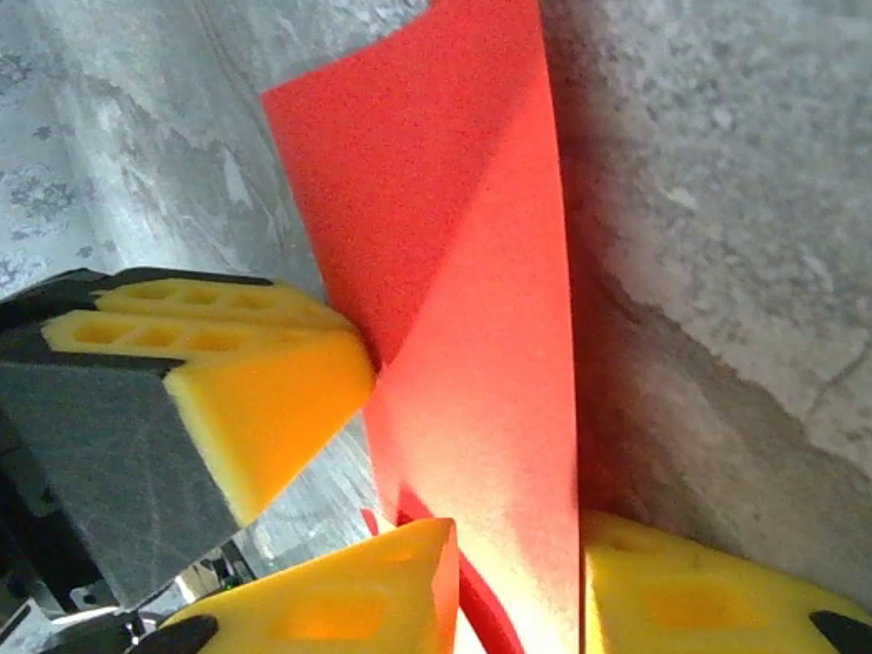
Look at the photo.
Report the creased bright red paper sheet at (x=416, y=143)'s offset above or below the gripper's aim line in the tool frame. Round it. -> up by 5 centimetres
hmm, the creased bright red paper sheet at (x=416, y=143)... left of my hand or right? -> left
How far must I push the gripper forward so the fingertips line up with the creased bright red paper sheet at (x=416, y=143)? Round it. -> about 3 centimetres
